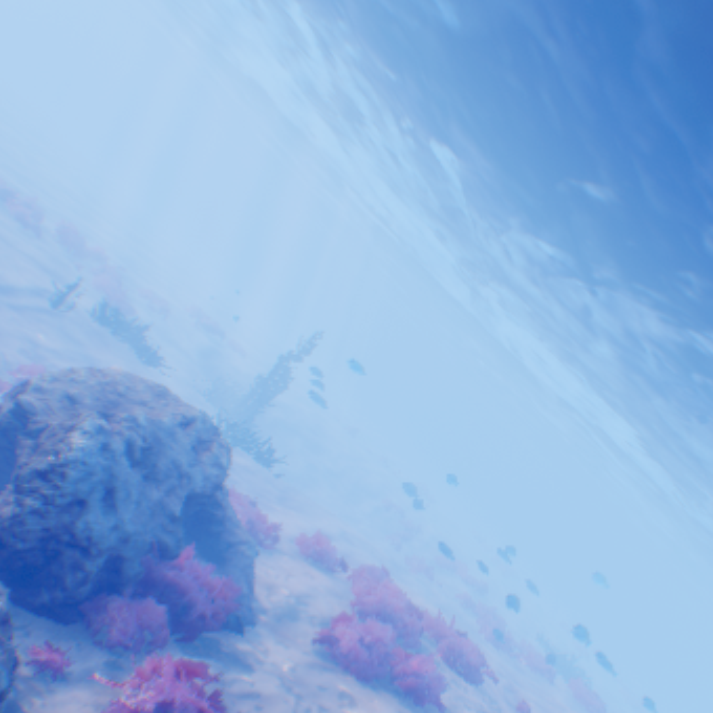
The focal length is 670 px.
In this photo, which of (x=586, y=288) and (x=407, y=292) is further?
(x=407, y=292)

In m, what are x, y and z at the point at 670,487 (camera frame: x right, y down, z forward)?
(20.56, 8.61, 40.45)

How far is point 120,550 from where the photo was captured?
8.99 m

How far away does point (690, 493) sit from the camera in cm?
3672

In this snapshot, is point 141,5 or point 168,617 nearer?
point 168,617

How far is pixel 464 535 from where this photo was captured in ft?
168

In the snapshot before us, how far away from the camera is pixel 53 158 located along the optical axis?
4683cm

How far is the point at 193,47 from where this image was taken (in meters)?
61.3

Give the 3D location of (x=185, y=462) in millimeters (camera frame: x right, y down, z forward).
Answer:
(-2556, 1726, 10948)

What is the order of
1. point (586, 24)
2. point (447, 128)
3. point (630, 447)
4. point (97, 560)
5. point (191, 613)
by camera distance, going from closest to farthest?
point (97, 560), point (191, 613), point (586, 24), point (447, 128), point (630, 447)

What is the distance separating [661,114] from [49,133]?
173 ft

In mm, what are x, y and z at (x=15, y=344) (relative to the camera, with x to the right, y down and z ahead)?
(-8362, -103, 18906)

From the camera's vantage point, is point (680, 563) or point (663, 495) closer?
point (663, 495)

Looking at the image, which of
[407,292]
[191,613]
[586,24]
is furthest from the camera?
[407,292]

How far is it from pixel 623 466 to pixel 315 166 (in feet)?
114

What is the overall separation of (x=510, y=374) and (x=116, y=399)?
52.5m

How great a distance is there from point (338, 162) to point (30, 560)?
41925 mm

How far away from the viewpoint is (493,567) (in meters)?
49.4

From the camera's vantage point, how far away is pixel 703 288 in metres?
16.5

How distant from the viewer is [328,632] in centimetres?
1226

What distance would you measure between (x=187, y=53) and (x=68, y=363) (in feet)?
182

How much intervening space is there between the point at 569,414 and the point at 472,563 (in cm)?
1532

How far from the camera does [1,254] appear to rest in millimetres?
22312
